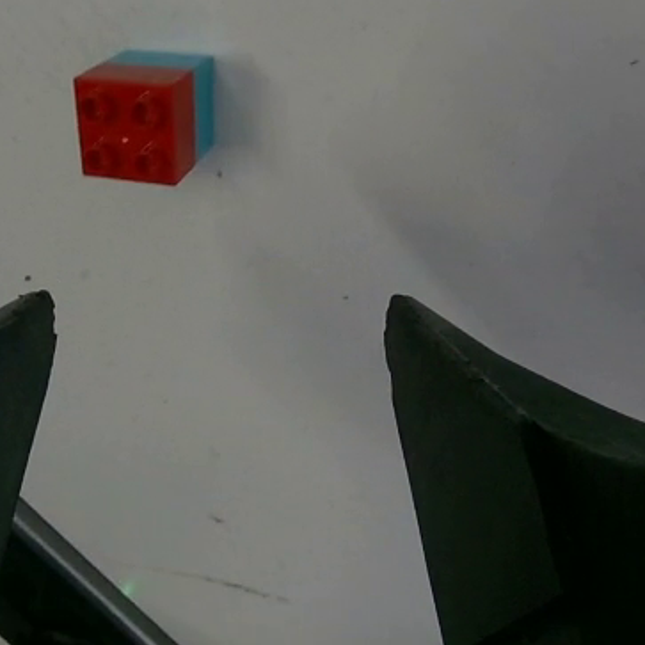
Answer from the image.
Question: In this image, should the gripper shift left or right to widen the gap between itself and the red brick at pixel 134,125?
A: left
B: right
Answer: B

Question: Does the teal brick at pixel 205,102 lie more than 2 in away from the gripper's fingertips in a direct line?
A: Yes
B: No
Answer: A

